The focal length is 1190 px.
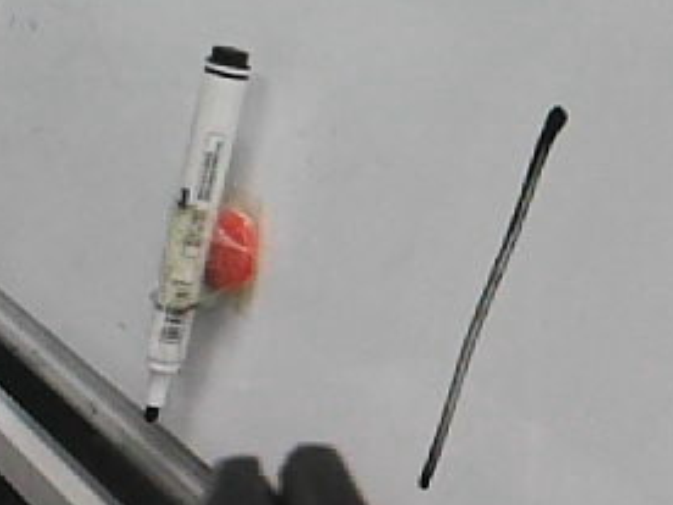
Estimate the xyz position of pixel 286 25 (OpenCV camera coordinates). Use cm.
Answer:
(-1.7, -7.6, 39.9)

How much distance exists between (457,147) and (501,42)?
33 mm

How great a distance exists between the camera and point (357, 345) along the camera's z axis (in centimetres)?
37.9

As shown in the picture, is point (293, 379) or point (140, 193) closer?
point (293, 379)

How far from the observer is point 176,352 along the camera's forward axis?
1.386 ft

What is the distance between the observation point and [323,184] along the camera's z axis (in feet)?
1.275

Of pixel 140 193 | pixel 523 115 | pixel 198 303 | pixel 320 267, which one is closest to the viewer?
pixel 523 115

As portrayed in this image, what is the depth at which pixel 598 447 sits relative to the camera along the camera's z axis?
317mm

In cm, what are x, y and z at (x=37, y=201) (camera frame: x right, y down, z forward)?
(-13.0, -2.2, 51.3)

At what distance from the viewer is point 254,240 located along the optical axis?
16.14 inches

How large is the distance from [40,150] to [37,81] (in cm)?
3.0

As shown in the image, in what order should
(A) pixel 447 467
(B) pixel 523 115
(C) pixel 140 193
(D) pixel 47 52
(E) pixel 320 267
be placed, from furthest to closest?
(D) pixel 47 52 → (C) pixel 140 193 → (E) pixel 320 267 → (A) pixel 447 467 → (B) pixel 523 115

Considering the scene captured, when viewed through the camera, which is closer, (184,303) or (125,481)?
(184,303)

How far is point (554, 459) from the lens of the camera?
0.327 m

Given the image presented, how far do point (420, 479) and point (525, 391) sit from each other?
49 mm

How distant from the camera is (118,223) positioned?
1.544ft

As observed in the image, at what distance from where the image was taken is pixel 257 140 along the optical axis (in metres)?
0.411

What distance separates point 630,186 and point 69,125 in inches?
10.43

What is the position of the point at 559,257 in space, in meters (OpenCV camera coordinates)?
(0.060, 0.001, 0.324)

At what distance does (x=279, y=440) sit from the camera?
40.6cm

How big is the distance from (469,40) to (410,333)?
89 mm

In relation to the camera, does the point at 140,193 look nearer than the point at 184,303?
No
